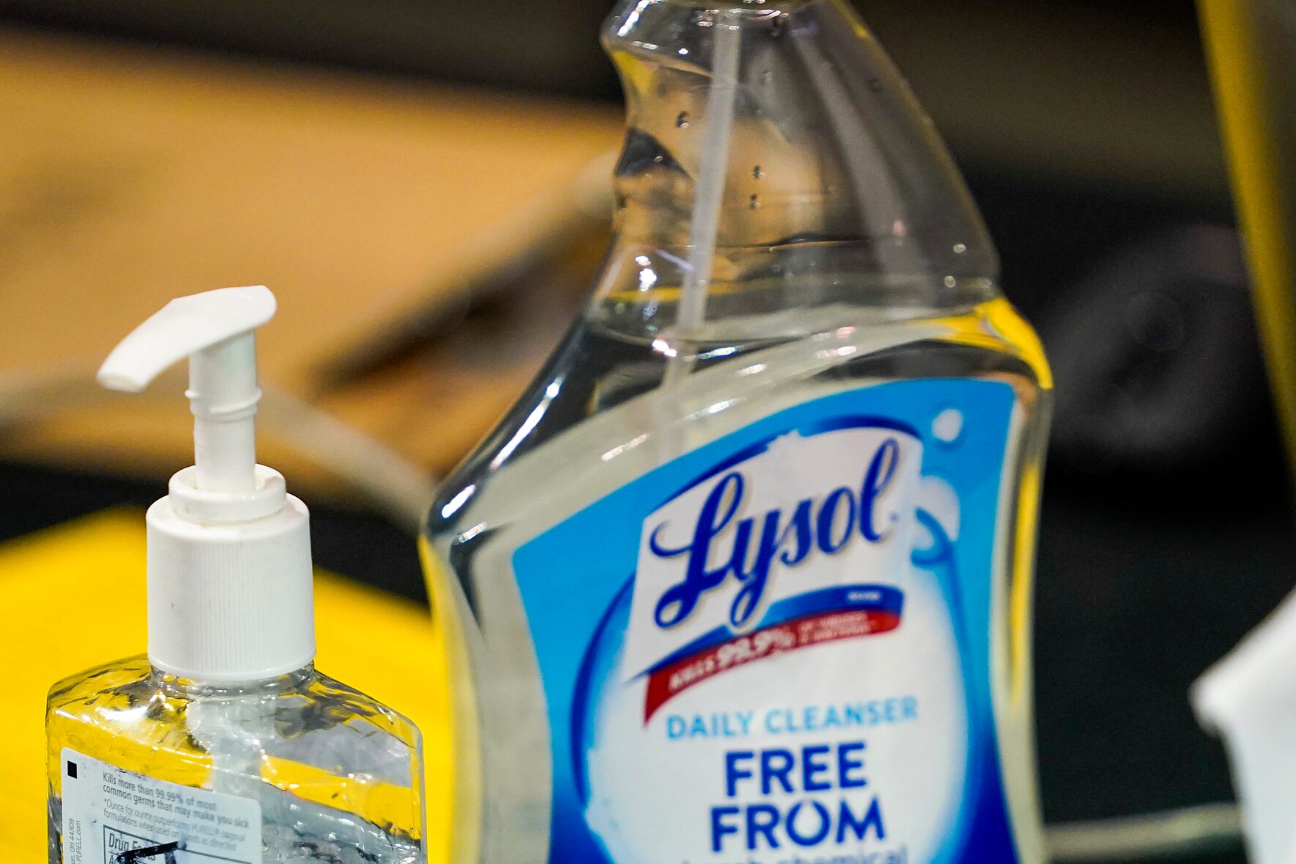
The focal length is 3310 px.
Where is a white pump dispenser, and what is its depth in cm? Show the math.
Pixel: (218, 503)
Opposite edges: (193, 296), (238, 680)
Span in the image = √((238 - 193)² + (680 - 296)²) = 387 px
Real span ≈ 6.3 cm
Depth = focal length · real span / span in the image = 3310 · 6.3 / 387 = 53.9 cm
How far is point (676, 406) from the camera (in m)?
0.59
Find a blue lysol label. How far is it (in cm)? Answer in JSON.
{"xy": [780, 713], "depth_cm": 59.3}
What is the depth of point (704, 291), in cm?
59.7
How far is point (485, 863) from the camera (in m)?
0.60
